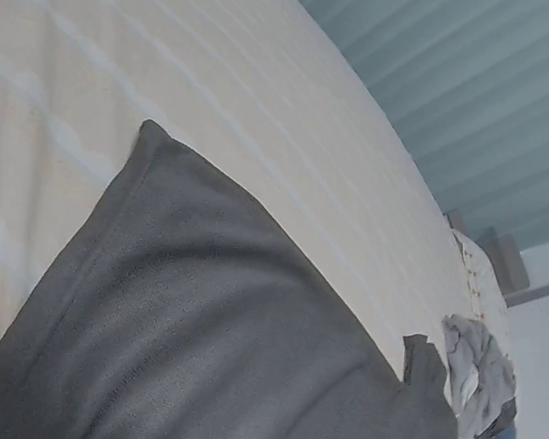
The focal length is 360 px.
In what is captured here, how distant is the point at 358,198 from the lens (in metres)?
0.538

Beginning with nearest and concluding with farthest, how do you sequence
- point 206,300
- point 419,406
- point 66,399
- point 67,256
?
point 66,399 → point 67,256 → point 206,300 → point 419,406

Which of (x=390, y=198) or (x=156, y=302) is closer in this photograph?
(x=156, y=302)

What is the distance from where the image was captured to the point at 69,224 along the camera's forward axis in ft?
0.493

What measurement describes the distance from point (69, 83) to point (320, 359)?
25.3 centimetres

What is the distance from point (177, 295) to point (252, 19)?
0.538 metres

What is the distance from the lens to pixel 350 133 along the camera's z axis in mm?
690

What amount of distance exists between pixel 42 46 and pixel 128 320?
0.179 metres

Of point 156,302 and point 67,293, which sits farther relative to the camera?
point 156,302

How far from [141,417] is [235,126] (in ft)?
0.866

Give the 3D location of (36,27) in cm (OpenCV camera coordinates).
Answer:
(-13.6, -13.5, 19.0)

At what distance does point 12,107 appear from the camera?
5.89 inches

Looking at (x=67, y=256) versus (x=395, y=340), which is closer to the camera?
(x=67, y=256)

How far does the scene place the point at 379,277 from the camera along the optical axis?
1.566ft

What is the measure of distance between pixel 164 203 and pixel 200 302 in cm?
5.8

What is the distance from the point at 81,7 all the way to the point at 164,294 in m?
0.235

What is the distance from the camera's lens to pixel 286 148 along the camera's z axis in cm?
40.1

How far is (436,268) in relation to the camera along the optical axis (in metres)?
0.887

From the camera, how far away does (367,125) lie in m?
0.883

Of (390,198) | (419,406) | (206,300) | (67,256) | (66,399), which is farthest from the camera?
(390,198)

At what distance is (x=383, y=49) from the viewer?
4.832 ft

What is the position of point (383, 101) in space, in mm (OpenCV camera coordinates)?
(470, -489, 1586)

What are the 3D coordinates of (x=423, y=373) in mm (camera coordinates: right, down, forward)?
(211, 190, 471)
